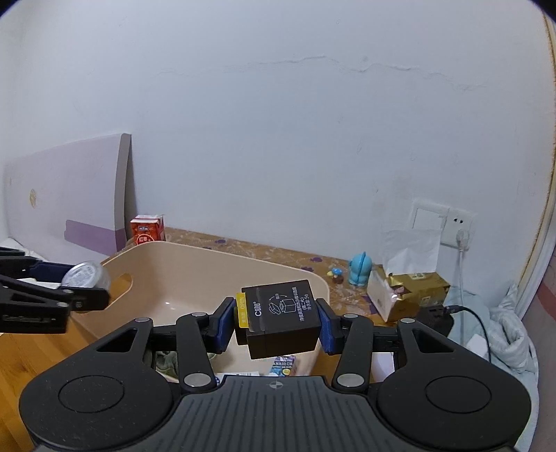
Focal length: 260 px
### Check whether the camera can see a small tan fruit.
No.

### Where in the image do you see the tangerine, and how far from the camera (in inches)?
The camera can't see the tangerine from here.

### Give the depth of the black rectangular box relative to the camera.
4.5 inches.

